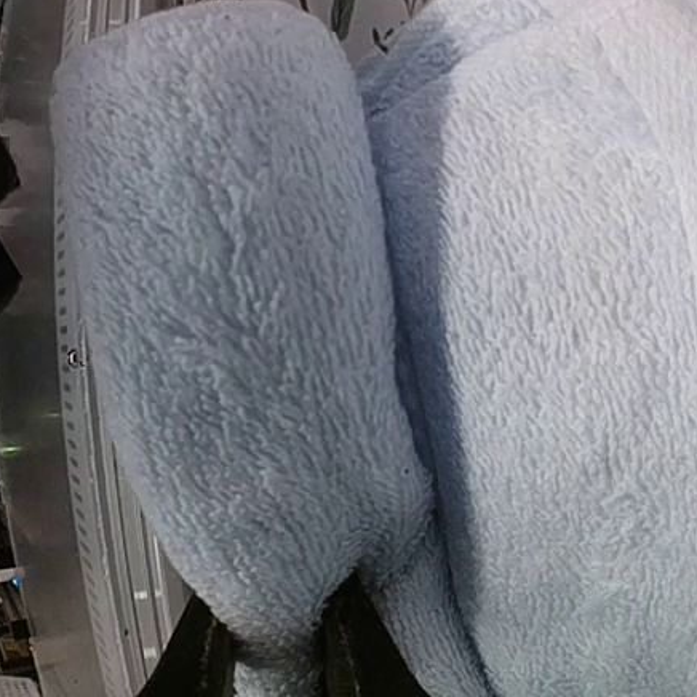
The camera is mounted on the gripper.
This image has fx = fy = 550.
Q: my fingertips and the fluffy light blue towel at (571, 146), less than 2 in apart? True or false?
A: False.
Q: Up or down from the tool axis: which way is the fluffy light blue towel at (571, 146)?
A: Up.
